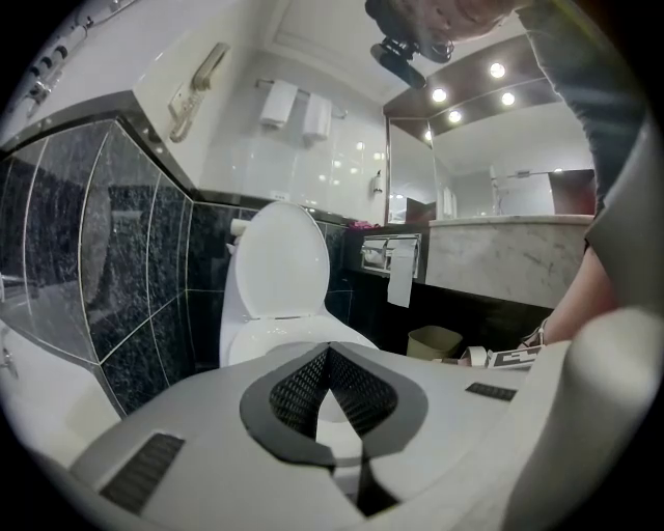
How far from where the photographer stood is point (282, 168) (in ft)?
2.42

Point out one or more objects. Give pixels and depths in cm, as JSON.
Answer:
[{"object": "white lid", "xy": [281, 260], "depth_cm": 56.5}]

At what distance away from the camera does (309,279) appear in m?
0.61

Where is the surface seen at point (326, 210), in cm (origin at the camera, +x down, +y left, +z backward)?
(-31.1, 2.0, -88.6)

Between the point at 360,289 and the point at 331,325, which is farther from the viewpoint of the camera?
the point at 360,289

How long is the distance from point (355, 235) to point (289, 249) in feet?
1.38

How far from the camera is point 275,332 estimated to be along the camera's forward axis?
427 mm

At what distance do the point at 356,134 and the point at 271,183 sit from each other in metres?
0.75

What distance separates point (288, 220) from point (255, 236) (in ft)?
0.49

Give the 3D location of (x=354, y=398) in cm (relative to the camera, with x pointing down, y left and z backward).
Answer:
(7.8, -1.4, -7.3)

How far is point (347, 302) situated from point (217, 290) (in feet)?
2.49

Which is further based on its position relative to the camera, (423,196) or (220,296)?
(423,196)

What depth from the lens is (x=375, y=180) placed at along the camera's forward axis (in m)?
1.00

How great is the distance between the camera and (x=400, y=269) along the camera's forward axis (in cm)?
58.6

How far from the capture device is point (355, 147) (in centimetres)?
94.3

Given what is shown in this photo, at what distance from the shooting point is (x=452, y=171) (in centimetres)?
94.3

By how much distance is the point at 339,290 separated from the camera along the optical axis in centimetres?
98.2

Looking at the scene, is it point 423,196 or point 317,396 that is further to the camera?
point 423,196
